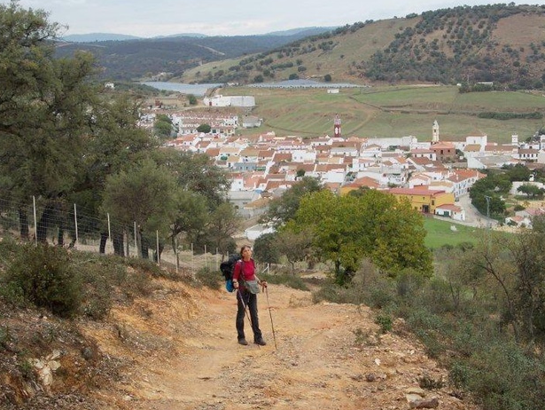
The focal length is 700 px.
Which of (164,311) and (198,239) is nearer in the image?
(164,311)

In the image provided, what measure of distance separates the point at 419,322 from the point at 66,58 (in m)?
13.2

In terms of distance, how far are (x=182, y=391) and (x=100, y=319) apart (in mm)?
1763

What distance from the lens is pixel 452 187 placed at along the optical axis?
2948 inches

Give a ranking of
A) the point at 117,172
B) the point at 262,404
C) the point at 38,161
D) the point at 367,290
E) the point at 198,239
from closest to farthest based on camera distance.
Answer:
the point at 262,404 → the point at 367,290 → the point at 38,161 → the point at 117,172 → the point at 198,239

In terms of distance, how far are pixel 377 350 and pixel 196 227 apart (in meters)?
18.4

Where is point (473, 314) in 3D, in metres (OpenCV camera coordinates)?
(4.33, 2.35, 14.94)

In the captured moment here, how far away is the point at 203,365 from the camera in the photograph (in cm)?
845

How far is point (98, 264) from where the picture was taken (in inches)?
459

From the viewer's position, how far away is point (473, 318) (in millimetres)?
14516

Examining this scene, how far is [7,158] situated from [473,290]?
13.9m

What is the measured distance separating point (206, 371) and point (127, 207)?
1238cm

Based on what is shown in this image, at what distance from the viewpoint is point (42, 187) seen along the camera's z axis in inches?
813

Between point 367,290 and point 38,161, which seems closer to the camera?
point 367,290

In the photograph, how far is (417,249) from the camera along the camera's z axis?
2608 cm

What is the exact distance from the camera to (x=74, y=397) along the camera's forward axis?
617 centimetres

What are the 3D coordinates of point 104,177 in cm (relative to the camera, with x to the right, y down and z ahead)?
(-534, -86, 2228)

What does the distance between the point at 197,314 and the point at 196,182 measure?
2357 cm

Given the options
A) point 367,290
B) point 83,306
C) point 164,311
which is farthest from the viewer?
point 367,290

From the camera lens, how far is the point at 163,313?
34.4 ft

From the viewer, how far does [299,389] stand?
7363mm

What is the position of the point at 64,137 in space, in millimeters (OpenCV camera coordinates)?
(-5447, -1749, 18420)
